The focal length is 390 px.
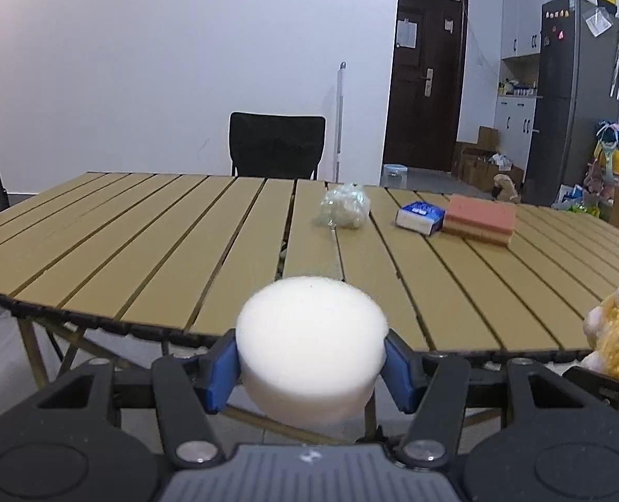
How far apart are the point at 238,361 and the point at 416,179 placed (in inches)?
145.92

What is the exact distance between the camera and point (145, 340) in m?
0.271

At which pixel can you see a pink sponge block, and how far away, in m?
(480,218), 0.494 m

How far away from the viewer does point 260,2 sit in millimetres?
1630

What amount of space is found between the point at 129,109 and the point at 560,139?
288.7 centimetres

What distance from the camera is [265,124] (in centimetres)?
140.7

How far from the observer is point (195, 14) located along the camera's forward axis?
5.403 feet

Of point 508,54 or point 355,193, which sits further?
point 508,54

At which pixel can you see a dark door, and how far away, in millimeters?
(424, 75), 3824 millimeters

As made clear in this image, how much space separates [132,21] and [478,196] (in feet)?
9.840

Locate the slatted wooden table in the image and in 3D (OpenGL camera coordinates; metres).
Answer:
(157, 249), at (-0.165, 0.001, -0.402)

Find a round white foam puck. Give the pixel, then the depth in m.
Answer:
(311, 355), 0.121 m

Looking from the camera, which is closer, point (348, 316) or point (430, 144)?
point (348, 316)

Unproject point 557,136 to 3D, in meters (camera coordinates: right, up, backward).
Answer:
(1.865, 0.855, -2.410)

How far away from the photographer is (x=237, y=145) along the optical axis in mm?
1425

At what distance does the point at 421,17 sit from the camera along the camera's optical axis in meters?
3.582

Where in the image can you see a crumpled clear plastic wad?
(345, 206)

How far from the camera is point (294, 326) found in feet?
0.420

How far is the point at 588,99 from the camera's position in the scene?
2154 millimetres

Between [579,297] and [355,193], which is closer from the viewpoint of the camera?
[579,297]

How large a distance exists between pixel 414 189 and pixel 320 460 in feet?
11.189

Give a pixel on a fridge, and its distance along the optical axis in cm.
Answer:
(574, 99), 217.4 cm

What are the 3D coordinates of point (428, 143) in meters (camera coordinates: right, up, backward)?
(1.323, 1.201, -4.092)
